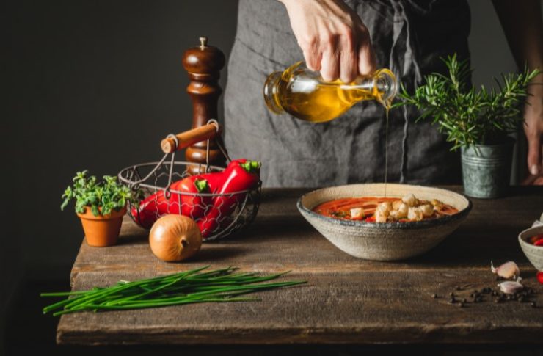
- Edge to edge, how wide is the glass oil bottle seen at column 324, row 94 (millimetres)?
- Around 63 mm
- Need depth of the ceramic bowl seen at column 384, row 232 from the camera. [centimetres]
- Around 120.6 cm
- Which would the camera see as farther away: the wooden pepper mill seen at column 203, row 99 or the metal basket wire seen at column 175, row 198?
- The wooden pepper mill
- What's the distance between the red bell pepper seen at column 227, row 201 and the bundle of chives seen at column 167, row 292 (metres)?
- Around 0.182 m
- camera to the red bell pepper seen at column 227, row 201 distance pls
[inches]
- Around 52.1 in
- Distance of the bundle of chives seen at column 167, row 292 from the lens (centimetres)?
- Around 117.9 cm
